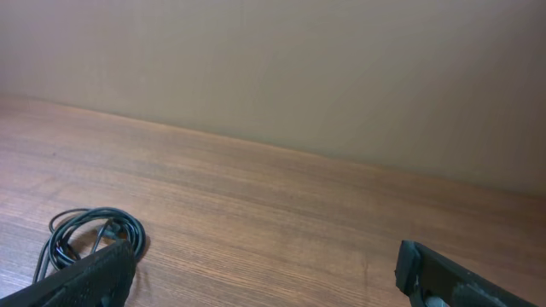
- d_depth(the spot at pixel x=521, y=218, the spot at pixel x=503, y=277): 13.5 cm
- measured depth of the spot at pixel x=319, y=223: 40.8 cm
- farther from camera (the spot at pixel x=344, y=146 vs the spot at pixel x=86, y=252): the spot at pixel x=344, y=146
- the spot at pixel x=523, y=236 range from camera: 44.1 cm
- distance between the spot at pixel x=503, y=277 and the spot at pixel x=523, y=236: 13.9 cm
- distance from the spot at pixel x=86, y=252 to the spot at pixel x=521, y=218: 68.0 cm
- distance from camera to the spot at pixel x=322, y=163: 59.7 cm
